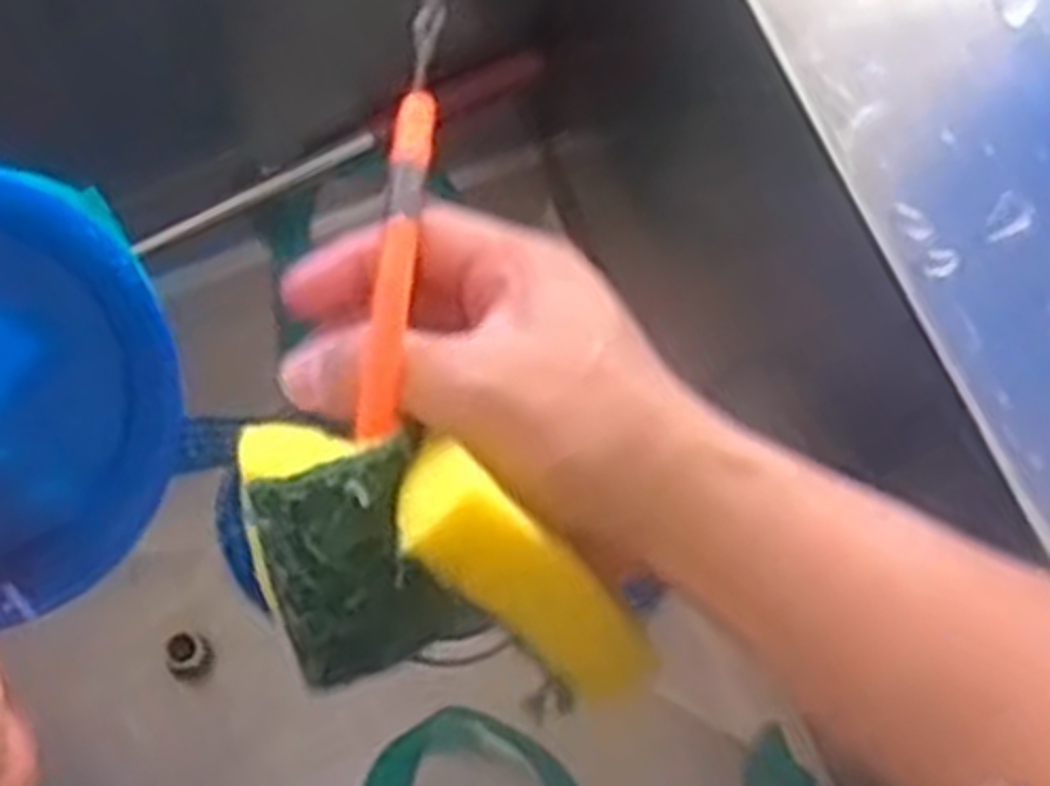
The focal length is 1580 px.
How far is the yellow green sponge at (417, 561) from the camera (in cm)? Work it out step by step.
Edges: (266, 603), (635, 619)
True size ≈ 9.7 cm
Apparent size = √((635 − 266)² + (619 − 603)²) = 369 px
Depth = focal length × true size / apparent size = 1580 × 9.7 / 369 = 41.5 cm
